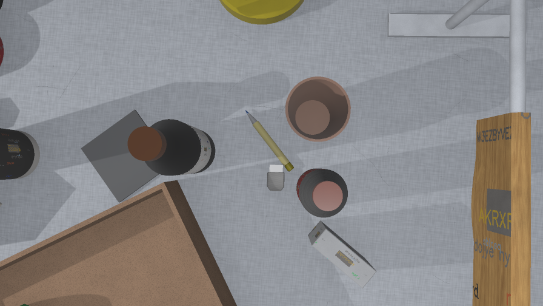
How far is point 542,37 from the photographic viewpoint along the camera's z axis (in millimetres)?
647

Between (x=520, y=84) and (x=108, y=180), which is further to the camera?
(x=108, y=180)

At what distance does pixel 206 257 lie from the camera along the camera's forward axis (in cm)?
60.9

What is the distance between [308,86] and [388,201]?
19.4 cm

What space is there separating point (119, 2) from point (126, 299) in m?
0.398

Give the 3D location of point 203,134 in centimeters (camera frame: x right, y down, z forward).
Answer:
(-8.3, -2.2, 59.1)

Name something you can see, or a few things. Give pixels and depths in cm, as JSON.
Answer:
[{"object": "bottle", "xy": [322, 192], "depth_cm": 48.8}, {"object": "cup", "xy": [317, 108], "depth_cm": 64.7}, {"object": "tile", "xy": [119, 158], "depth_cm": 65.0}]

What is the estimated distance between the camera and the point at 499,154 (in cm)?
46.7

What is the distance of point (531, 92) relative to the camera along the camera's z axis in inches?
25.42

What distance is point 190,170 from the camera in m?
0.546

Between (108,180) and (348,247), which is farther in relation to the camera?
(108,180)

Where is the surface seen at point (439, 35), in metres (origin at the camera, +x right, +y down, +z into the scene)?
(0.221, -0.154, 0.640)

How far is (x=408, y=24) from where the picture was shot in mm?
639

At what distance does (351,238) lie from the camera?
64.6cm

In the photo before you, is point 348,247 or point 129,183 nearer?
point 348,247

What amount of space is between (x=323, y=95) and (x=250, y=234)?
20.6 centimetres

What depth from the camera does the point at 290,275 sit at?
0.646 m

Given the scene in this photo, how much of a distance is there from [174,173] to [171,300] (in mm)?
222
